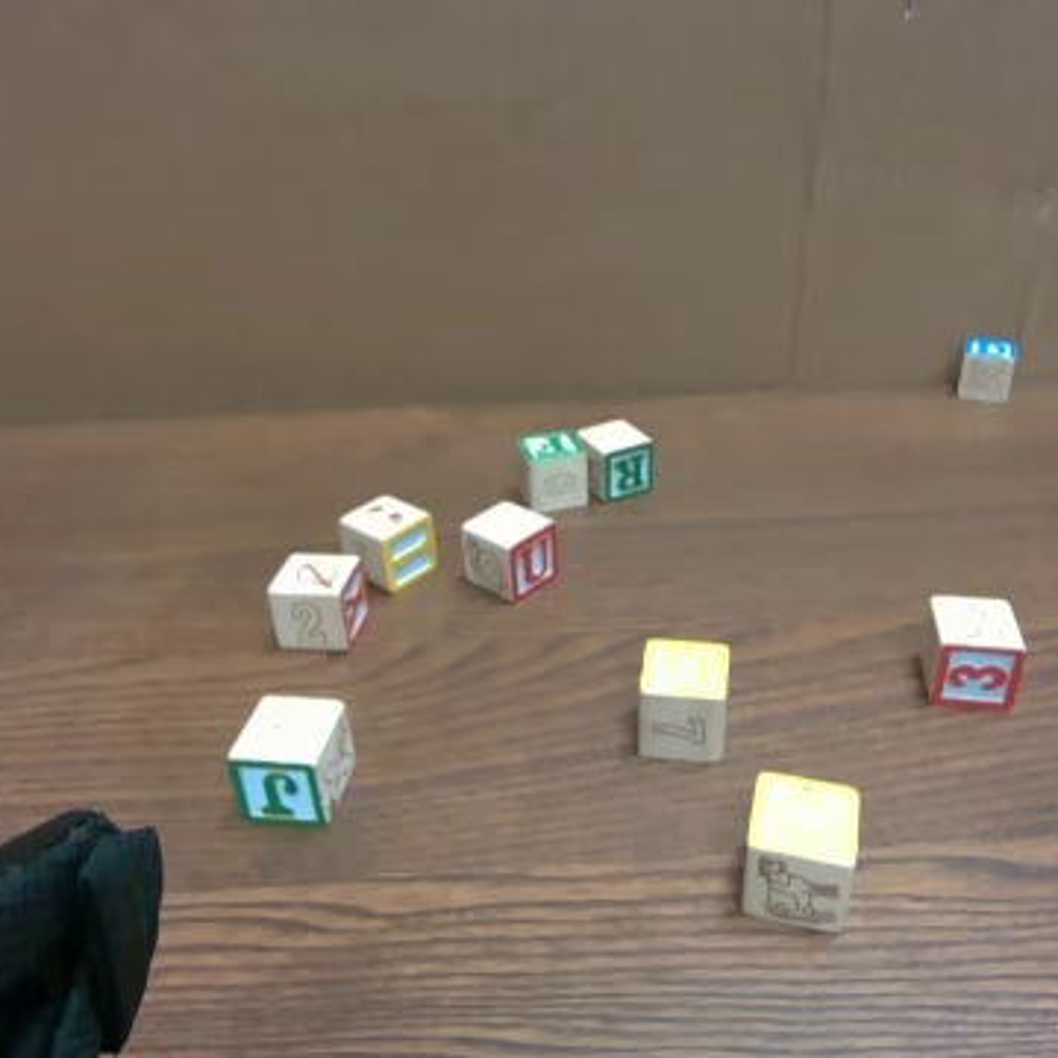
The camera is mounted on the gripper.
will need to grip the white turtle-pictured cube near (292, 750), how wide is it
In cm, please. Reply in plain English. The white turtle-pictured cube near (292, 750) measures 4.0 cm across.
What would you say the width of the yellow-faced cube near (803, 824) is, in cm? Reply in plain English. The real-world width of the yellow-faced cube near (803, 824) is close to 3.0 cm.
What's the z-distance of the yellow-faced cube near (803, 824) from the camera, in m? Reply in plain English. From where the picture was taken, the yellow-faced cube near (803, 824) is about 0.274 m away.
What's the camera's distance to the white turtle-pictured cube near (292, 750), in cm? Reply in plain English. Measured from the camera, the white turtle-pictured cube near (292, 750) is 30.4 cm away.
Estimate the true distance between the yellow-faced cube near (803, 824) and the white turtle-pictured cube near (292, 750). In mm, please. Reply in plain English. A straight line from the yellow-faced cube near (803, 824) to the white turtle-pictured cube near (292, 750) would be 160 mm long.
